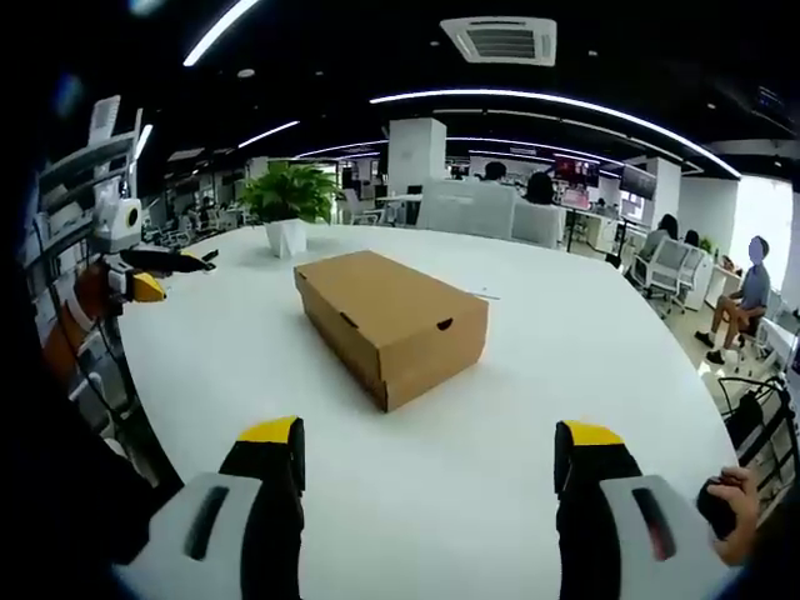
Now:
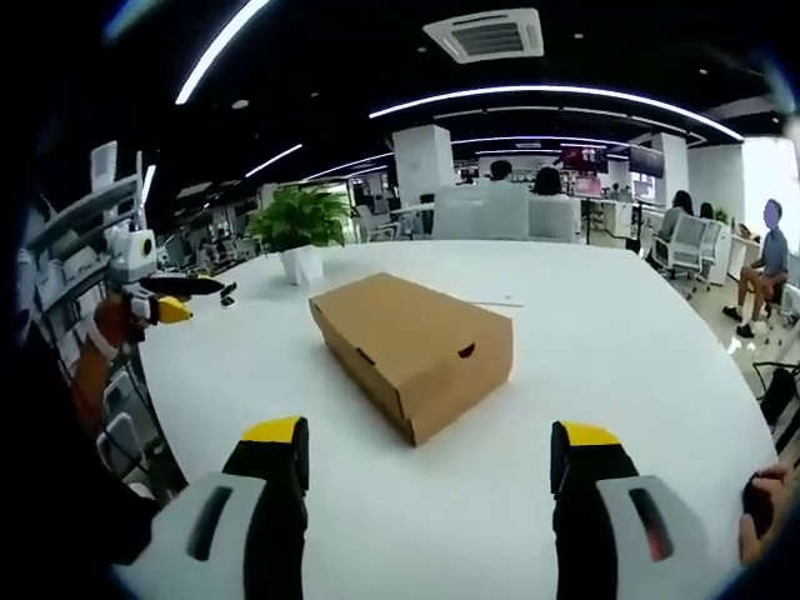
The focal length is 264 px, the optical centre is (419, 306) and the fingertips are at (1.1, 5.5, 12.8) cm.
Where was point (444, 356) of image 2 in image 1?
[424, 326]
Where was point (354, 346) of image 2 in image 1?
[337, 311]
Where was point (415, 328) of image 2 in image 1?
[398, 300]
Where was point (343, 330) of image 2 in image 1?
[327, 295]
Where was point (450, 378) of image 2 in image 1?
[428, 347]
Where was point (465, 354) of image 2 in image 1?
[443, 326]
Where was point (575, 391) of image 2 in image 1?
[543, 382]
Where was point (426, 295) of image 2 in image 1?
[410, 273]
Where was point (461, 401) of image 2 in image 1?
[435, 374]
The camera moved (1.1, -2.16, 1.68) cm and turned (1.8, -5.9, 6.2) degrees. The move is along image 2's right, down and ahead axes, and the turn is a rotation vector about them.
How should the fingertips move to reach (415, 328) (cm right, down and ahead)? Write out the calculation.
Same point in image 1: (398, 300)
Lens distortion: small
Without the rotation = (398, 300) rotated by (-1.8, 5.9, -6.2) degrees = (425, 309)
Disparity in y = 309 - 328 = -19 px
Pixels from centre = 309 - 306 = 3 px
Depth = (focal length * move down - pixels from centre * move ahead) / disparity = (264 * (-2.16) - 3 * 1.68) / (-19) = (-570.24 - 5.04) / (-19) = -575.28 / (-19) = 30.3 cm
Right of the camera = (x - centre x) * depth / focal length = (415 - 419) * 30.3 / 264 = -0.5 cm
Down from the camera = (y - centre y) * depth / focal length = (328 - 306) * 30.3 / 264 = 2.5 cm
From the fingertips = (right, down, depth) - fingertips = (-0.5, 2.5, 30.3) - (1.1, 5.5, 12.8) = (-1.6, -3.0, 17.5) cm
Between the fingers? no
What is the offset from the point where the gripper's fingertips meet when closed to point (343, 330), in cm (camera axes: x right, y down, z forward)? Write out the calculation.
Same point in image 1: (327, 295)
Lens distortion: small
Without the rotation = (327, 295) rotated by (-1.8, 5.9, -6.2) degrees = (356, 312)
Disparity in y = 312 - 330 = -18 px
Pixels from centre = 312 - 306 = 6 px
Depth = (focal length * move down - pixels from centre * move ahead) / disparity = (264 * (-2.16) - 6 * 1.68) / (-18) = (-570.24 - 10.08) / (-18) = -580.32 / (-18) = 32.2 cm
Right of the camera ≈ -9.6 cm
Down from the camera ≈ 3.0 cm
From the fingertips = (right, down, depth) - fingertips = (-9.6, 3.0, 32.2) - (1.1, 5.5, 12.8) = (-10.7, -2.5, 19.4) cm
Between the fingers? no
